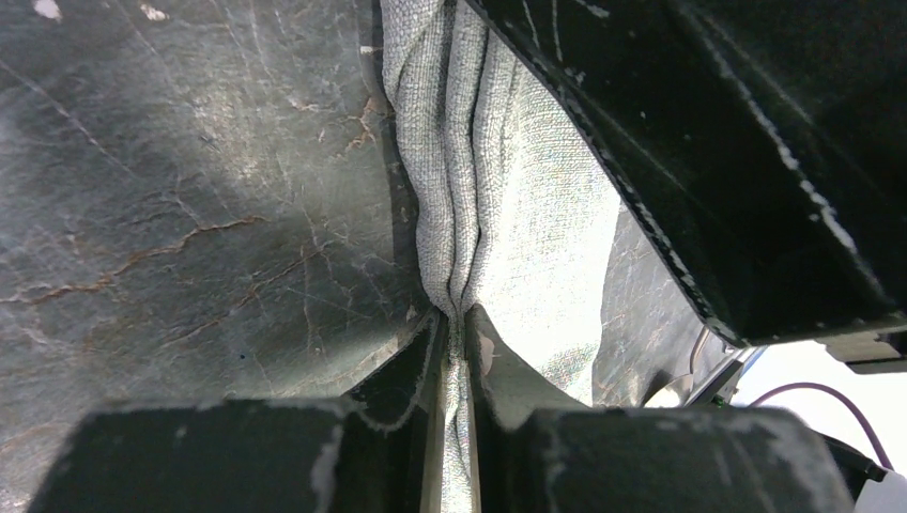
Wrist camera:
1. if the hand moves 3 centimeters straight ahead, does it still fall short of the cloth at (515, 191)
No.
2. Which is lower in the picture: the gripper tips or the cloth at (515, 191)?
The gripper tips.
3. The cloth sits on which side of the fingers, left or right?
Right.
